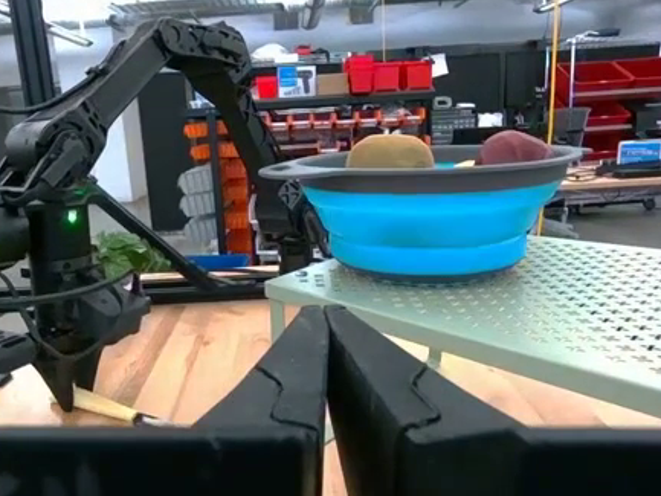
The 3D distance between the spot at column 176, row 289 and the spot at column 388, row 112 comes to 176.4 cm.
The spot at column 524, row 225 sits 33.8 cm from the camera.
The distance from the camera to the spot at column 501, row 157 is 32.6 cm.
In this image, the depth of the spot at column 371, row 276 is roughly 35.6 cm.
In camera coordinates, the spot at column 176, row 289 has a depth of 75.6 cm.
The segment joining the spot at column 501, row 157 and the spot at column 611, row 34 has a length of 552.6 cm.
The spot at column 388, row 112 is at a depth of 230.3 cm.
Comparing the spot at column 327, row 476 with the spot at column 611, row 34, the object at greater depth is the spot at column 611, row 34.
